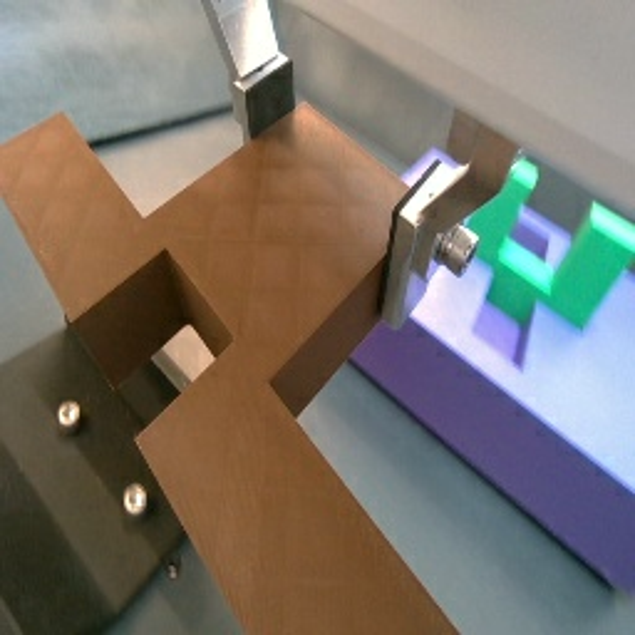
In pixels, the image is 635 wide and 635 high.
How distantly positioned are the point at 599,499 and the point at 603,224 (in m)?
0.136

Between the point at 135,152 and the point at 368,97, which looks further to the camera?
the point at 368,97

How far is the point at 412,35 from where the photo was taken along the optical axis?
71 mm

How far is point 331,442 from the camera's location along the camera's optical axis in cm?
23.7

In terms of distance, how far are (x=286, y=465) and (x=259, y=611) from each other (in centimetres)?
2.3

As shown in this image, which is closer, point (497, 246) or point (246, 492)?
point (246, 492)

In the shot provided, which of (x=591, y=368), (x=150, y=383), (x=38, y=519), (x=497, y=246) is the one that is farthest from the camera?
(x=497, y=246)

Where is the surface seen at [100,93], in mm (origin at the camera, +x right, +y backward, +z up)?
(-195, -357, 157)

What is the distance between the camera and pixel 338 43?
1.705 feet

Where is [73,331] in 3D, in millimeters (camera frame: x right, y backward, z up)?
(-140, -226, -6)

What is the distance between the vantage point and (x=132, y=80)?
1.251ft

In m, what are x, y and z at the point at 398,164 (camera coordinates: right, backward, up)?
(0.115, -0.509, 0.150)

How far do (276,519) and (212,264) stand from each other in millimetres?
62

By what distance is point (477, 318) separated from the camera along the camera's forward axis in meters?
0.292

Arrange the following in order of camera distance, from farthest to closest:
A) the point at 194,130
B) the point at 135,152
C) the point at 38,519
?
the point at 194,130
the point at 135,152
the point at 38,519

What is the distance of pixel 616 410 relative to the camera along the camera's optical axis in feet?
0.774

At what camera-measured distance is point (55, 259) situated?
0.118 metres

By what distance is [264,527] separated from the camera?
0.276 ft

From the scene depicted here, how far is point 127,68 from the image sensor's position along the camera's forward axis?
0.378 metres

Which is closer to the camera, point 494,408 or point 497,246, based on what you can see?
point 494,408

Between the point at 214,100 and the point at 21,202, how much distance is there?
0.366 meters

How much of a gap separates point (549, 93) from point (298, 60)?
556mm

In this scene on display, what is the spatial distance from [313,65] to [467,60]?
0.532 metres
